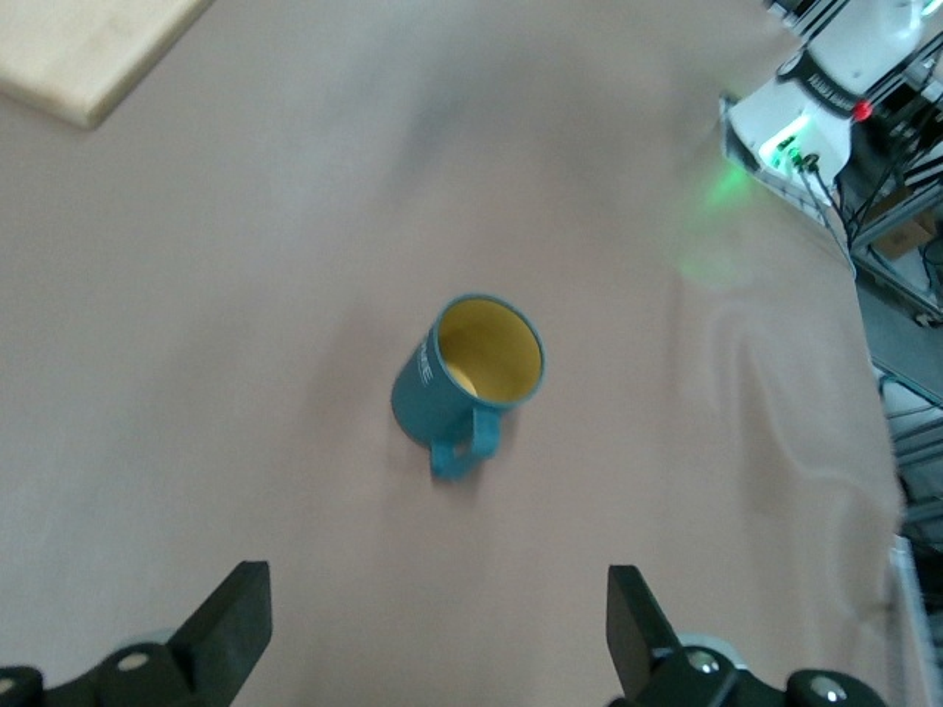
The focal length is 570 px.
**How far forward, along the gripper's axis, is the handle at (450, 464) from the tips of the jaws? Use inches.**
Roughly 9.1 inches ahead of the tips.

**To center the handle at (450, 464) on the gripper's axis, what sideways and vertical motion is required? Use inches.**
The gripper should go 0.3 inches to the left and 1.2 inches down.

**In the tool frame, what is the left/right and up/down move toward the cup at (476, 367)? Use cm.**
In the gripper's own frame, pointing the fingers straight at the cup at (476, 367) calls for a shift of 1.0 centimetres to the right and 3.2 centimetres up.

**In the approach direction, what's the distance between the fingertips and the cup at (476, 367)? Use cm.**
That'd be 27.8 centimetres.

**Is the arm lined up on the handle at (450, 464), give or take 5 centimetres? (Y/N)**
Y

